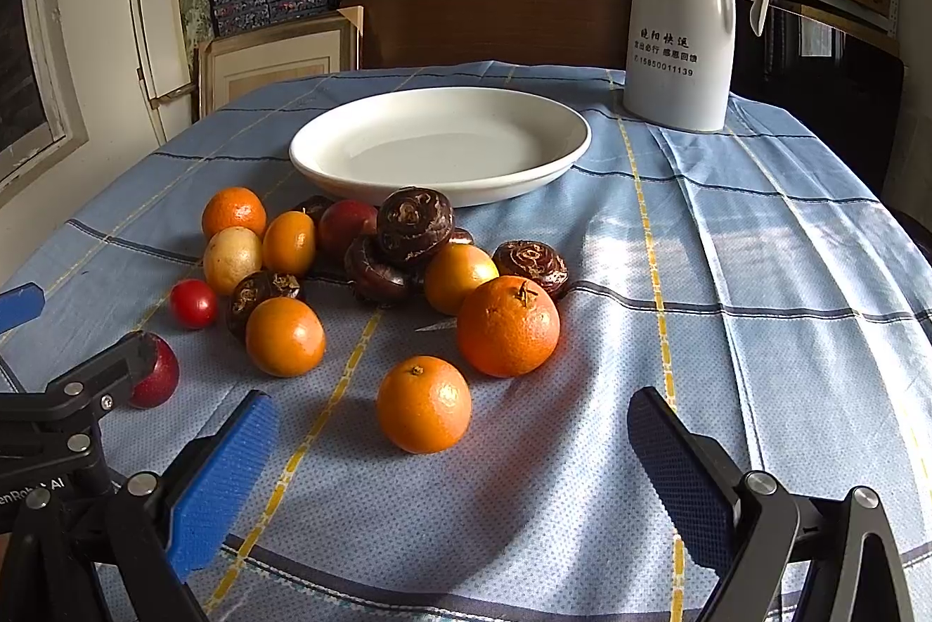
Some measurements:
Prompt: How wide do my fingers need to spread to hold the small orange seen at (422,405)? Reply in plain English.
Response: The real-world width of the small orange seen at (422,405) is close to 3.5cm.

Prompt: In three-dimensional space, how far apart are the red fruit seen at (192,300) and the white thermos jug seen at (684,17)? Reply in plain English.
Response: The estimated distance from the white thermos jug seen at (684,17) to the red fruit seen at (192,300) is 53.0cm.

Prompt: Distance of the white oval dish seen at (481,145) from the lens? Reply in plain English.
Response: In this image, the depth of the white oval dish seen at (481,145) is roughly 39.1cm.

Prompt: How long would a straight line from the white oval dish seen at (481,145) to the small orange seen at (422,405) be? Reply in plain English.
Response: The actual distance between the white oval dish seen at (481,145) and the small orange seen at (422,405) is close to 29.5cm.

